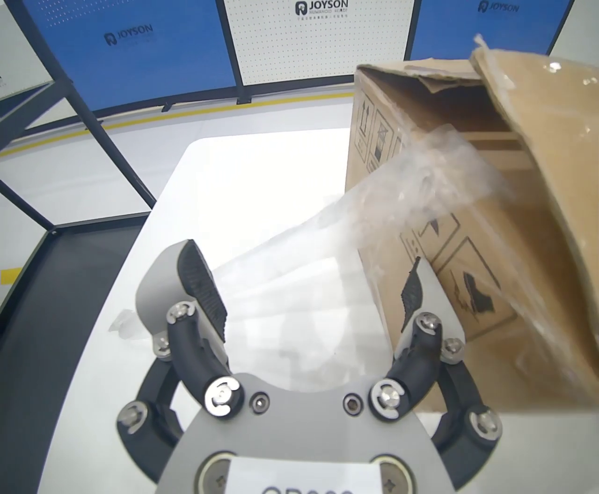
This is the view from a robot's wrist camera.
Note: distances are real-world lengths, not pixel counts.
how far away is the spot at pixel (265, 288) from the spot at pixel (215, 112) approximately 210.6 cm
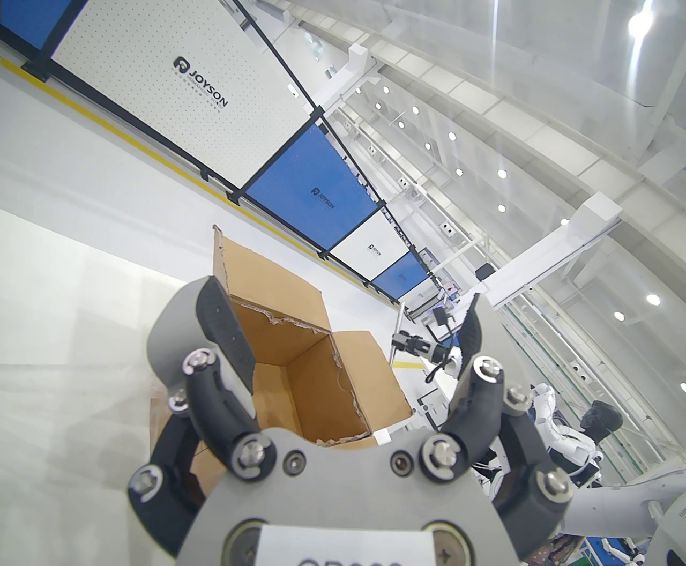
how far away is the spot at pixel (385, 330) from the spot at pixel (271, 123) approximately 303.2 cm
